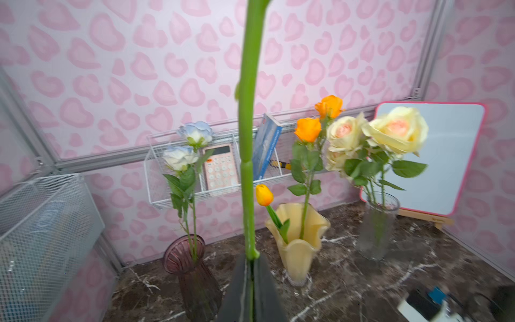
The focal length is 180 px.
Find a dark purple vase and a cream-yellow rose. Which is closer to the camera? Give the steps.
Dark purple vase: at (201, 292), depth ≈ 44.4 cm
Cream-yellow rose: at (397, 131), depth ≈ 25.9 cm
Depths: 25.9 < 44.4
Closer to the camera: cream-yellow rose
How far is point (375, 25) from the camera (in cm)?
56.0
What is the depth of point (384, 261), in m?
0.557
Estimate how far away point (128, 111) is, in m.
0.498
